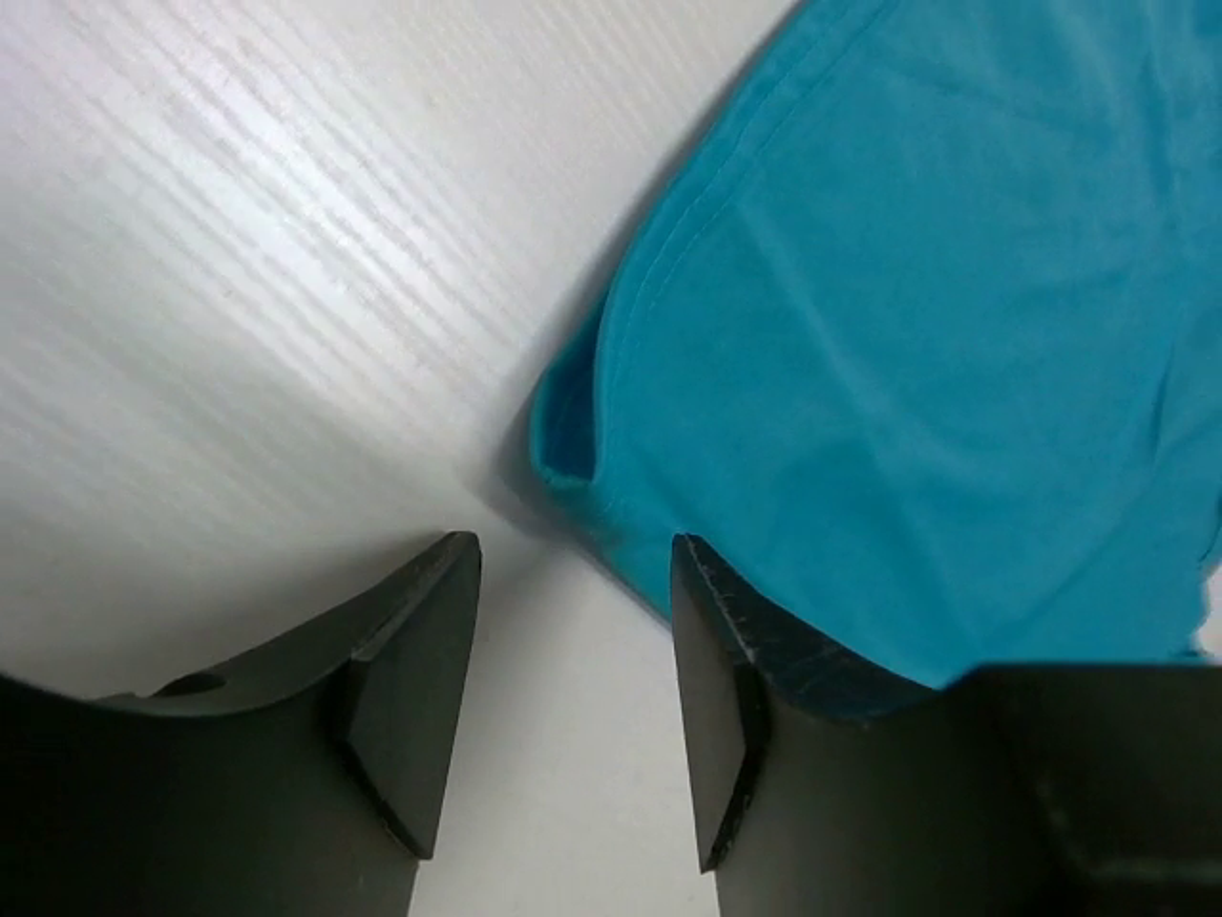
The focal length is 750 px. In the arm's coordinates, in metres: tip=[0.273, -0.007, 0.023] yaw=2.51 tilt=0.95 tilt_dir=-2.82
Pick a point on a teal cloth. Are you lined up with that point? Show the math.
Teal cloth: pixel (898, 354)
Where the gripper would land if it went straight down: (528, 535)
Gap right in the image ≈ 0.136 m
Gap up in the image ≈ 0.038 m
Image right, in the arm's axes = (cos(yaw), sin(yaw)) = (cos(2.51), sin(2.51)) = (-0.807, 0.590)
Image up, in the arm's axes = (-sin(yaw), cos(yaw)) = (-0.590, -0.807)
Move = gap right × image right + gap up × image up = 0.136 × (-0.807, 0.590) + 0.038 × (-0.590, -0.807) = (-0.132, 0.050) m
New position = tip + move = (0.273, -0.007) + (-0.132, 0.050) = (0.141, 0.043) m
Distance to move = √((-0.132)² + 0.050²) = 0.141 m
Lined up (within 0.02 m)? 0.141 ≥ 0.02, so no
